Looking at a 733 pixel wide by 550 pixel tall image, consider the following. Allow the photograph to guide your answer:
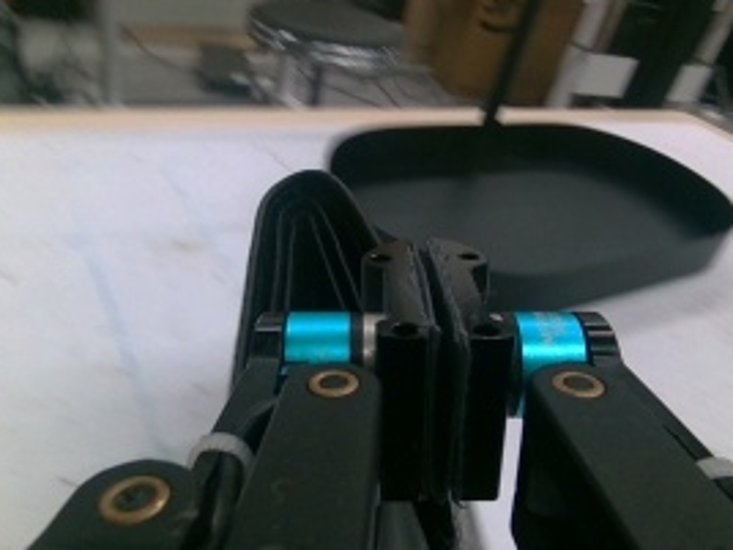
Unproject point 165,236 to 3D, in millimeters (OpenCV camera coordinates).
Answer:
(-95, -18, 282)

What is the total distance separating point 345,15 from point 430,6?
1592 millimetres

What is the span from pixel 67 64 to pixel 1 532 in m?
2.080

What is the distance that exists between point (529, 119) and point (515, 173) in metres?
0.183

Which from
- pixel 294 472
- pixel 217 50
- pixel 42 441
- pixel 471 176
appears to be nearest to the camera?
pixel 294 472

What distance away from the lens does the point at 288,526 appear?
0.053m

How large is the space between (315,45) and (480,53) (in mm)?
1667

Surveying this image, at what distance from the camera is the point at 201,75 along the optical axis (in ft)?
7.084

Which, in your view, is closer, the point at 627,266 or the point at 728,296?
the point at 627,266

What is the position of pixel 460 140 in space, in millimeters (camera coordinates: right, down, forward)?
(64, -90, 402)

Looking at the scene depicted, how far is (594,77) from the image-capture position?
2224 mm

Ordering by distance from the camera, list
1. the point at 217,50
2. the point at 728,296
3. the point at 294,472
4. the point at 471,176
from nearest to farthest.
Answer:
the point at 294,472, the point at 728,296, the point at 471,176, the point at 217,50

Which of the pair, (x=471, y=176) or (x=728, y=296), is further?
(x=471, y=176)

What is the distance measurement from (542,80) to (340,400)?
9.165 feet

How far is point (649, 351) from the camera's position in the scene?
0.952 ft

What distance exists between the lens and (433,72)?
111.51 inches

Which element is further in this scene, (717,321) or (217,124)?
(217,124)

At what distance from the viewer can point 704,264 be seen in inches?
14.20

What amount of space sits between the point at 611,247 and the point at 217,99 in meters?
1.881

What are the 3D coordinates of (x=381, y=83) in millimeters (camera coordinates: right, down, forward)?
(67, -843, 2634)

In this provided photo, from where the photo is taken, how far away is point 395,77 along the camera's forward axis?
8.931 ft

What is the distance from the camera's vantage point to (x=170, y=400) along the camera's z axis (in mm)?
205

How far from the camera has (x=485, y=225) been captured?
0.356m
